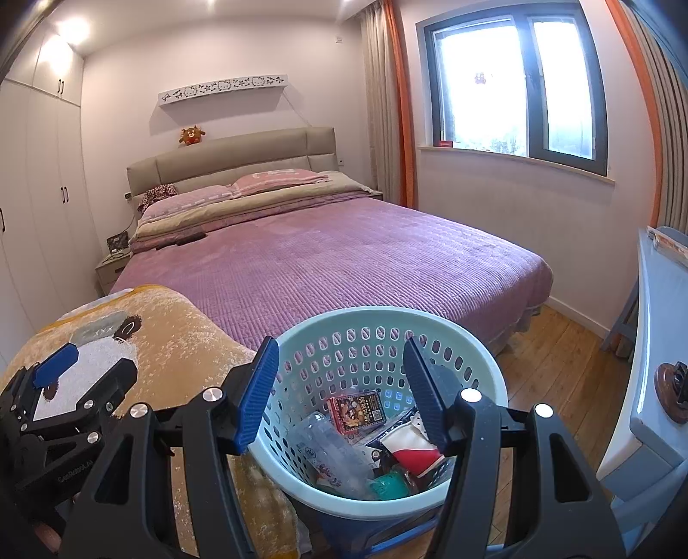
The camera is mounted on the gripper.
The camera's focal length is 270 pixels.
At which pixel can you see a mint-green perforated basket, and how far away, in centimetres?
=> [387, 314], 34.8 centimetres
Could you estimate how far the point at [387, 190] is from the camera?
=> approx. 240.6 centimetres
How far is the purple cover at pixel [344, 258] from me, looking through this camera?
=> approx. 93.2 centimetres
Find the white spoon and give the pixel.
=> not in view
Is it the case that the point at [416, 283] is closer to the camera than the red printed pack at pixel [357, 409]?
=> no
